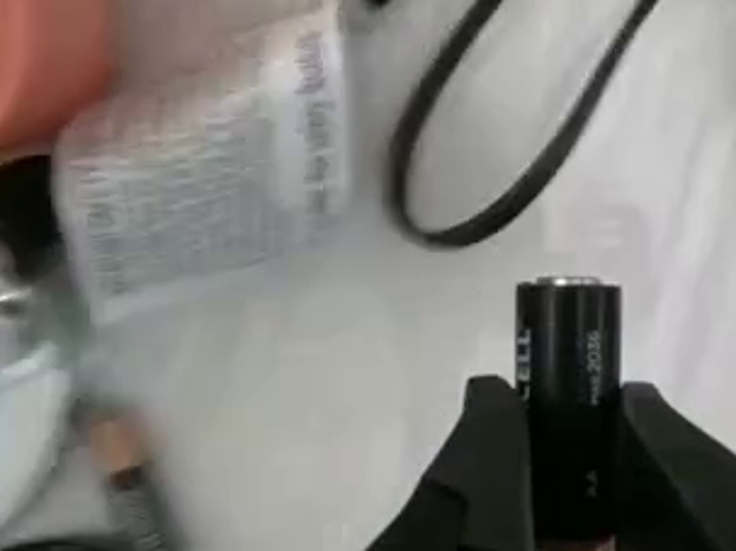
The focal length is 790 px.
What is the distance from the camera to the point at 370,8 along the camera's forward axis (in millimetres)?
196

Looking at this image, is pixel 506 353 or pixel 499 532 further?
pixel 506 353

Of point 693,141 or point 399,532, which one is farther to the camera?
point 693,141

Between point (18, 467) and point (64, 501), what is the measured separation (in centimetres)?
1.7

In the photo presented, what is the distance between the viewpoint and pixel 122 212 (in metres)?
0.173

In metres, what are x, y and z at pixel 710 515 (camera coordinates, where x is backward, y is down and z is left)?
(-0.065, 0.021, -0.030)

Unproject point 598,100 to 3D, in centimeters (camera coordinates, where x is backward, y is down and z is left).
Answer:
(-19.2, -4.4, -5.7)

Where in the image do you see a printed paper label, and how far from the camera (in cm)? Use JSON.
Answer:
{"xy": [202, 141], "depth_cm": 16.7}

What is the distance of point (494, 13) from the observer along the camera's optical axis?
193 millimetres

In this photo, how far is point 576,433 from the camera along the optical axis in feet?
0.313

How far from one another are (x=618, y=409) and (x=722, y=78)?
0.424 feet

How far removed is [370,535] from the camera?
8.32 inches

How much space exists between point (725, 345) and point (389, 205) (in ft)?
0.311

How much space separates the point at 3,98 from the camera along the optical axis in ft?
0.499

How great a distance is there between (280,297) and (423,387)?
0.141 ft

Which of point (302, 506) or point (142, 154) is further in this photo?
point (302, 506)

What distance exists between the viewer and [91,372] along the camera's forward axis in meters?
0.213

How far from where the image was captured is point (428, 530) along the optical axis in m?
0.066
